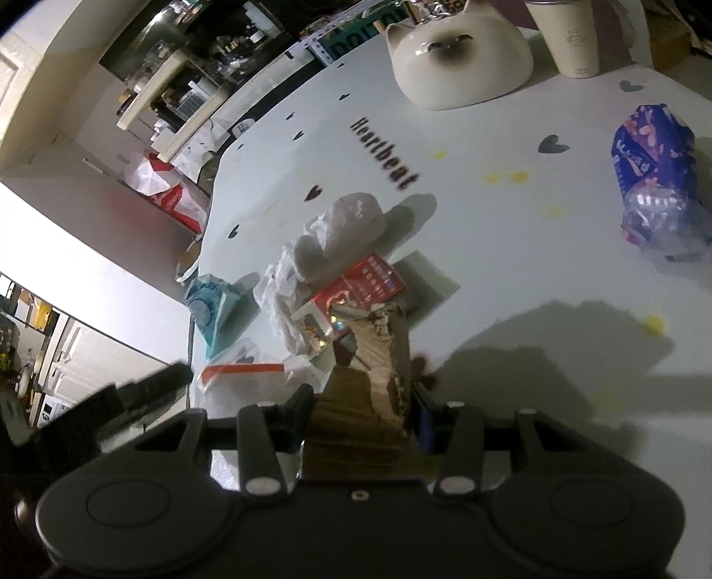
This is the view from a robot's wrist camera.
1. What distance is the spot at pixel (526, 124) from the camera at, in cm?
26.1 cm
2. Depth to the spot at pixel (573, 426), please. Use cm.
14.7 cm
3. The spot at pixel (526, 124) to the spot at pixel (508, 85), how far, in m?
0.072 m
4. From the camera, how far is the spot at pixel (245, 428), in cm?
8.1 cm
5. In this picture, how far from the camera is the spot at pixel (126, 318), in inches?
46.8 in
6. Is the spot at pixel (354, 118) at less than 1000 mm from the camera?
yes
